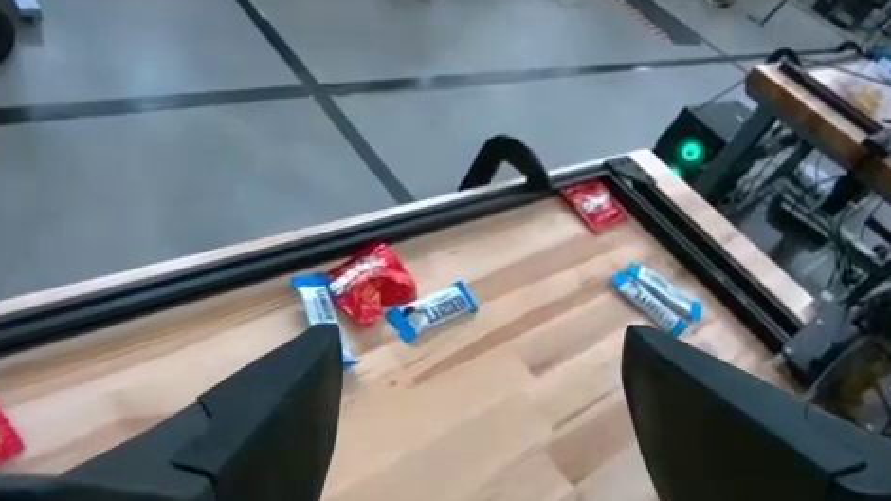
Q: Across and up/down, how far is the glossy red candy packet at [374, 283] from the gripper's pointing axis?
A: left by 6.4 cm and down by 15.7 cm
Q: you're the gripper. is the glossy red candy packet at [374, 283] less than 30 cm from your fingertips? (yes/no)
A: no
